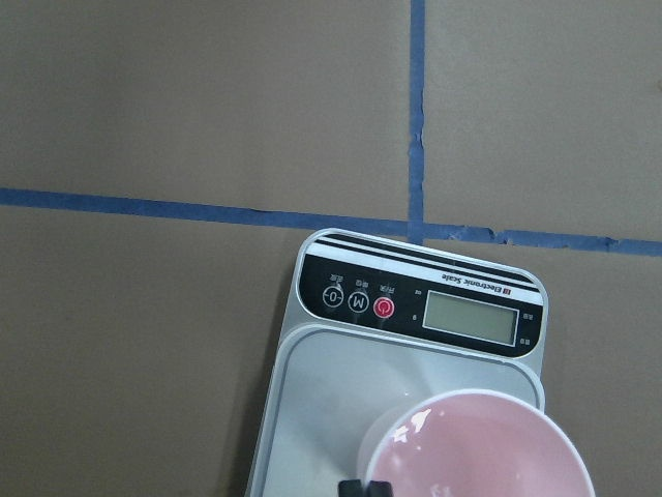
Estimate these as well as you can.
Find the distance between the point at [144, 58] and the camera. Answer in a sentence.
The point at [144, 58] has a depth from the camera of 302 millimeters.

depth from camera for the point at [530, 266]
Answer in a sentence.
In camera coordinates, the point at [530, 266] has a depth of 305 millimeters.

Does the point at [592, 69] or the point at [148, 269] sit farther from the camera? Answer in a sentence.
Comparing the point at [592, 69] with the point at [148, 269], the object at greater depth is the point at [592, 69].

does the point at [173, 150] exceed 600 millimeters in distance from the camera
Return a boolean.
False

